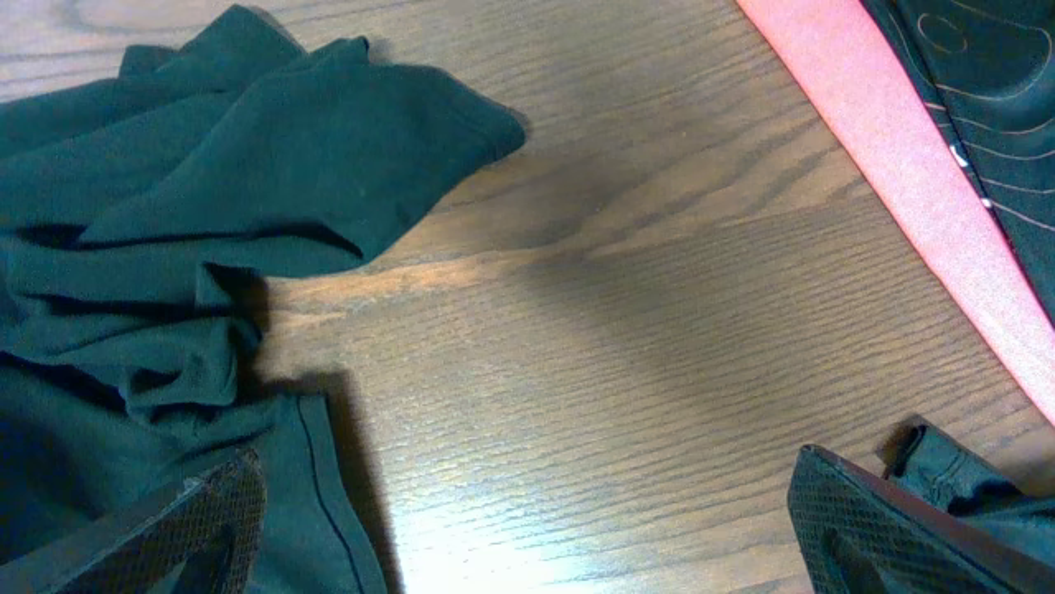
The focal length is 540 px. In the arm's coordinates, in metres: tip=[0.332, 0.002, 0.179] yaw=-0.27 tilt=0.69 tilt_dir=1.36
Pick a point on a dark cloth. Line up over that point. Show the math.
Dark cloth: at (973, 47)
Going straight down, the gripper lands at: (540, 455)
Gap right in the image ≈ 0.243 m
Gap up in the image ≈ 0.223 m
Image right, in the arm's axes = (cos(yaw), sin(yaw)) = (cos(-0.27), sin(-0.27)) = (0.964, -0.267)
Image up, in the arm's axes = (-sin(yaw), cos(yaw)) = (0.267, 0.964)
Move = gap right × image right + gap up × image up = 0.243 × (0.964, -0.267) + 0.223 × (0.267, 0.964) = (0.294, 0.150) m
Goal = tip + move = (0.332, 0.002) + (0.294, 0.150) = (0.626, 0.152) m
Distance to move = √(0.294² + 0.150²) = 0.330 m
Already lined up (within 0.02 m)? 0.330 ≥ 0.02, so no
